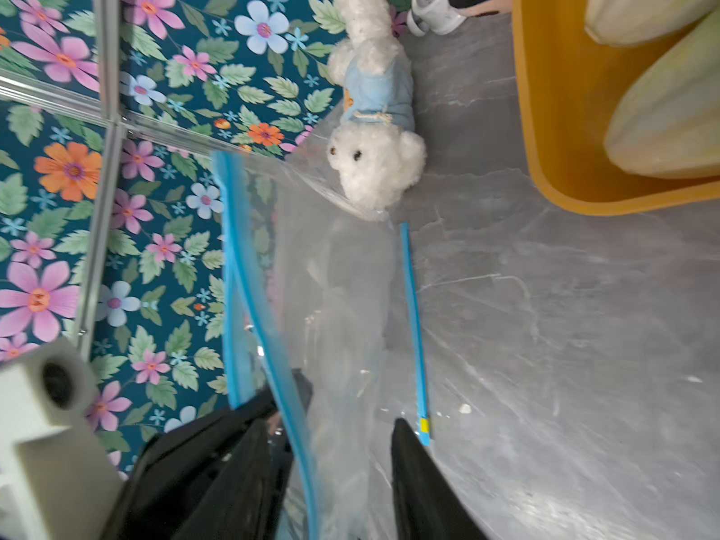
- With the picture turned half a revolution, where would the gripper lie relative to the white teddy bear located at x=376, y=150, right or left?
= right
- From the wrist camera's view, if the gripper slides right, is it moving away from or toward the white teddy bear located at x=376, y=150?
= toward
